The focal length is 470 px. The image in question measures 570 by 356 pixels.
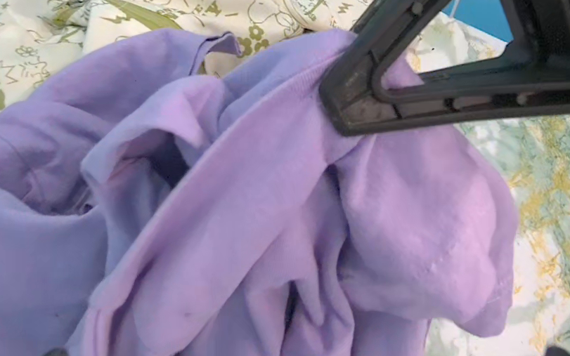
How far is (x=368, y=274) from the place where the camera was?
0.150 meters

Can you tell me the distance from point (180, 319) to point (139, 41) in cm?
19.3

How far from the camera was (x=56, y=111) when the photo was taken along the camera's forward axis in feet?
0.876

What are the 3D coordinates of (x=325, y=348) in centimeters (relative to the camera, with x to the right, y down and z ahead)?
(1.4, 5.0, 16.1)

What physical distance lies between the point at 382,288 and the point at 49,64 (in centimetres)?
29.6

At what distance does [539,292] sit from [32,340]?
37.4 cm

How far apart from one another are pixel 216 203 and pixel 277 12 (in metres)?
0.285

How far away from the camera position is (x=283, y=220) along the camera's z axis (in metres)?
0.134

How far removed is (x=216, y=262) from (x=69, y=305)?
0.376 ft

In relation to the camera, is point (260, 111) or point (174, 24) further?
point (174, 24)

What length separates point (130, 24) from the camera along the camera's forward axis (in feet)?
1.069

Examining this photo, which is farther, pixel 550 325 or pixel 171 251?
pixel 550 325

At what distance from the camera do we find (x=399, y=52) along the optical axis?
109 mm

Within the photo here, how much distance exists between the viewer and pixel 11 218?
0.215 meters

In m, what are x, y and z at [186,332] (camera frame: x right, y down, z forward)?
(-0.028, 0.040, 0.146)

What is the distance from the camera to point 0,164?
0.254m

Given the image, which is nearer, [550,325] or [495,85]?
[495,85]

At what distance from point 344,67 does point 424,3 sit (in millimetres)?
24

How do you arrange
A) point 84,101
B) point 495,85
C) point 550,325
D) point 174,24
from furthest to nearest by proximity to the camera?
point 550,325
point 174,24
point 84,101
point 495,85

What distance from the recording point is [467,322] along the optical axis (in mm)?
150

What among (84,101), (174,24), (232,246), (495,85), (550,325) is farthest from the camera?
(550,325)

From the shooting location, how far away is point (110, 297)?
144 millimetres

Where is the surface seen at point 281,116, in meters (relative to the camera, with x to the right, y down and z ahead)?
(0.000, -0.016, 0.125)
